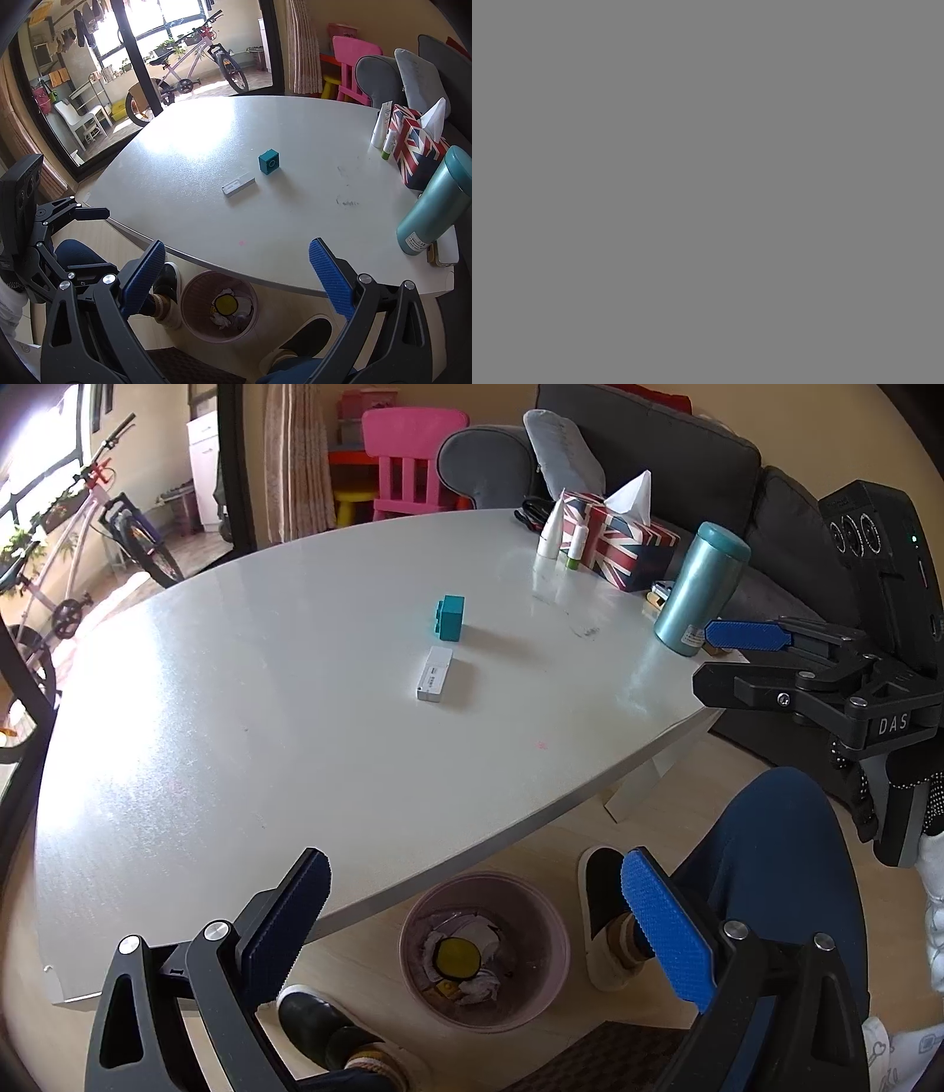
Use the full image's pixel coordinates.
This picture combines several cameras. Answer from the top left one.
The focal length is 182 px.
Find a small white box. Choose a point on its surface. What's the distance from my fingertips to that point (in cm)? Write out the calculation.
Where the fingertips would meet: at (237, 241), depth ≈ 12.9 cm
Small white box: at (238, 186), depth ≈ 29.9 cm
Forward = object depth - fingertip depth = 29.9 - 12.9 = 17.0 cm
Right of the fingertips ≈ 0.2 cm
Down from the fingertips ≈ -4.5 cm
Straight-line distance = sqrt(forward^2 + right^2 + down^2) = sqrt(17.0^2 + 0.2^2 + (-4.5)^2) = 17.6 cm
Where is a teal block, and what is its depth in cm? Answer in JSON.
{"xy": [269, 161], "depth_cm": 29.9}
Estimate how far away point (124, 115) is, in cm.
227.8
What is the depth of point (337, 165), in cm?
29.7
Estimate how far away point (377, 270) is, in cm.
17.0
